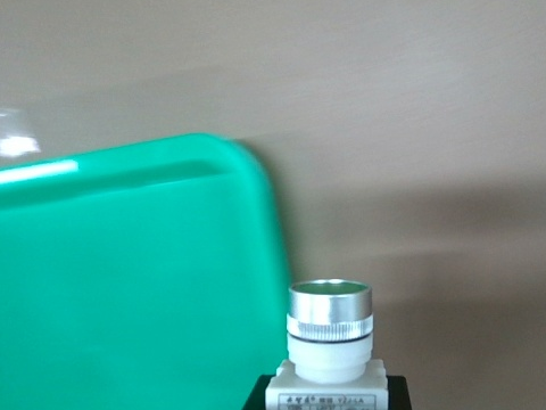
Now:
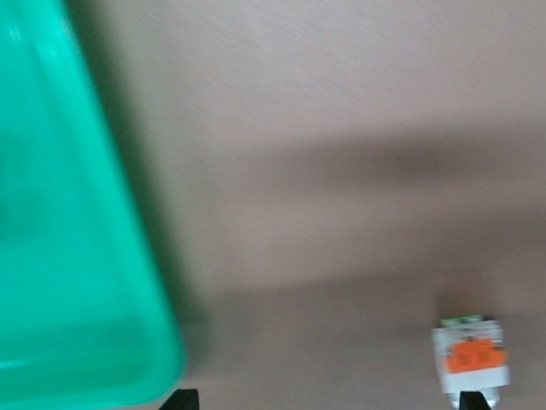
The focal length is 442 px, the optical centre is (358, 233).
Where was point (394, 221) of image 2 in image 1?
[520, 389]
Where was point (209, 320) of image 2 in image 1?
out of view
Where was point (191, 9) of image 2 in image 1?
[355, 203]
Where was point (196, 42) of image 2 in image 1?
[356, 228]
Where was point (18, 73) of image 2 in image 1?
[211, 245]
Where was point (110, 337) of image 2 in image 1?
out of view
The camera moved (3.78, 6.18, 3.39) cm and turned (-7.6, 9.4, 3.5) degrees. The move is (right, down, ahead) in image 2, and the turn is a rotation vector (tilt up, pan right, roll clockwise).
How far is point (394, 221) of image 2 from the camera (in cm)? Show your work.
Same point in image 1: (520, 389)
Lens distortion: small
With the camera's turn undone = (520, 389) rotated by (7.6, -9.4, -3.5) degrees = (444, 313)
Parallax in y = 313 − 221 = 92 px
Pixels from centre = 313 − 233 = 80 px
Depth = (focal length × move down − pixels from centre × move ahead) / parallax = (442 × 6.18 − 80 × 3.39) / 92 = (2731.56 − 271.2) / 92 = 2460.36 / 92 = 26.7 cm
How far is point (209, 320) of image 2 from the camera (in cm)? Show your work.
Same point in image 1: out of view, so can't triangulate
Depth by eye ≈ 28.9 cm
